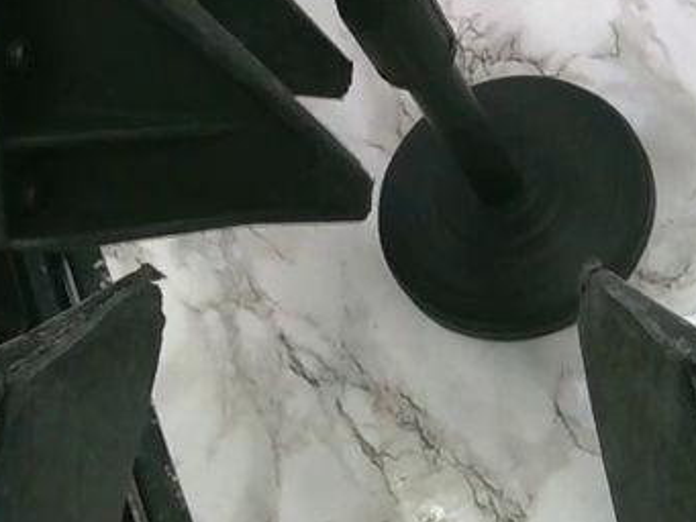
Operator: Depth order question: does the point at x=660, y=506 come after the point at x=172, y=382 going away from the camera?
Robot: No
Operator: What's the distance between the point at x=639, y=229 and the point at x=558, y=176 in cm?
Robot: Roughly 3.7 cm
Operator: I'm trying to figure out if the point at x=603, y=518 or the point at x=156, y=429 is closer to the camera. Which?
Robot: The point at x=603, y=518
